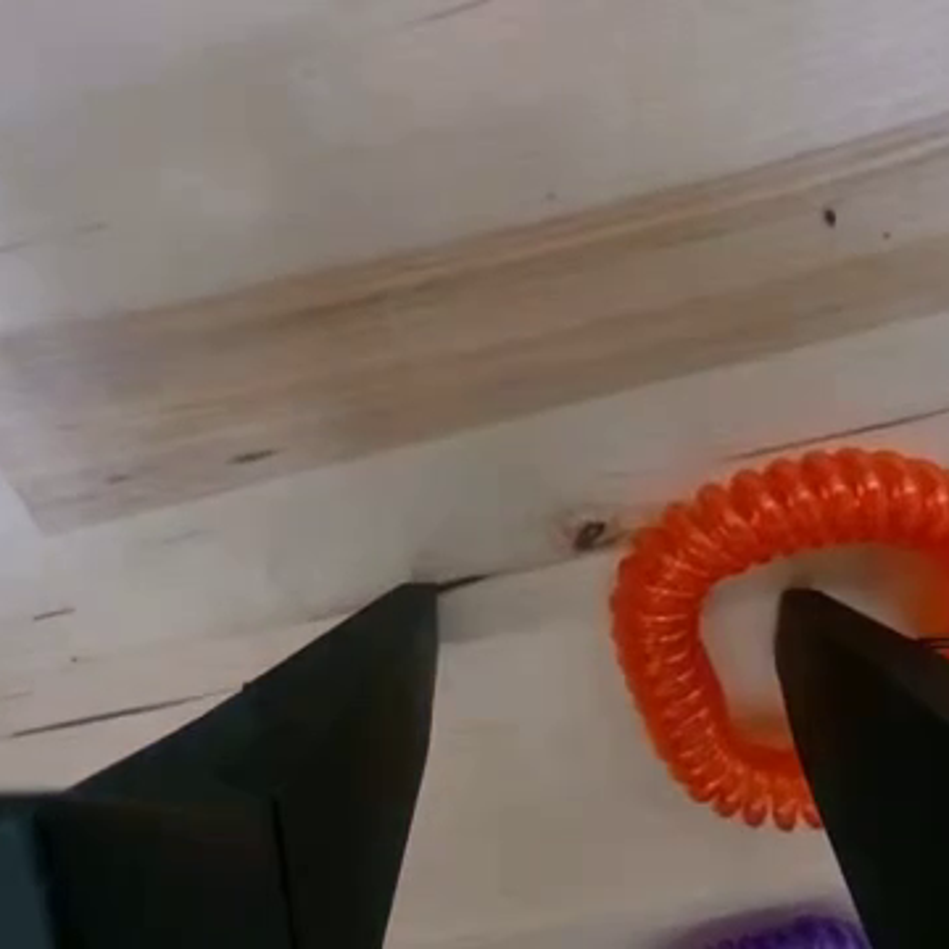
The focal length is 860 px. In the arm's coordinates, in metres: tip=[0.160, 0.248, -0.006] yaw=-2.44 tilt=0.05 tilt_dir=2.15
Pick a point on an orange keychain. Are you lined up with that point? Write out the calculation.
Orange keychain: pixel (831, 499)
Going straight down, the gripper lands at: (626, 631)
Offset right in the picture ≈ 0.019 m
Offset up in the picture ≈ 0.023 m
Picture right, in the arm's axes = (cos(yaw), sin(yaw)) = (cos(-2.44), sin(-2.44)) = (-0.764, -0.645)
Picture up, in the arm's axes = (-sin(yaw), cos(yaw)) = (0.645, -0.764)
Move = offset right × picture right + offset up × picture up = 0.019 × (-0.764, -0.645) + 0.023 × (0.645, -0.764) = (0.000, -0.030) m
Goal = tip + move = (0.160, 0.248) + (0.000, -0.030) = (0.160, 0.218) m
Distance to move = √(0.000² + (-0.030)²) = 0.030 m
Lined up (within 0.02 m)? 0.030 ≥ 0.02, so no
